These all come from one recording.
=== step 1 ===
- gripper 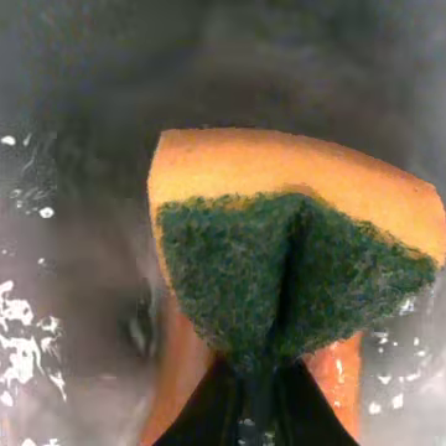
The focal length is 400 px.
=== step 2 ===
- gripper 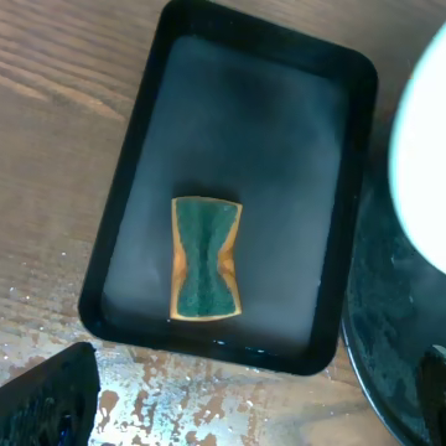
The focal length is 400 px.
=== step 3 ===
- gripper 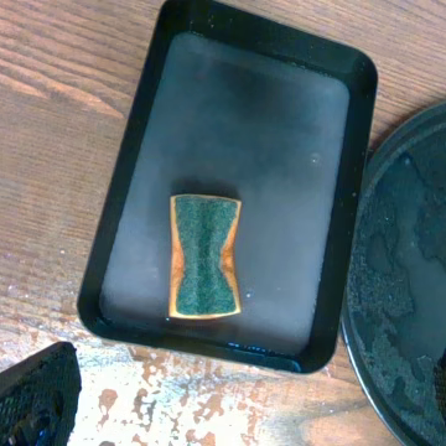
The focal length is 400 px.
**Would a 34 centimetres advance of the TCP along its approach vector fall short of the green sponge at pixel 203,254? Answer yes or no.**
no

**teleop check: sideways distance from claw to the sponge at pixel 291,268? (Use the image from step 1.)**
right by 0.7 centimetres

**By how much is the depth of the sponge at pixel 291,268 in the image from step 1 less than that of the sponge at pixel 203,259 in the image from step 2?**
22.9 centimetres

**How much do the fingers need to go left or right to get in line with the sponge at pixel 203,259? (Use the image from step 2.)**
left by 4.0 centimetres

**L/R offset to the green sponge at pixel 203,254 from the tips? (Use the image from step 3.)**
left by 4.0 centimetres

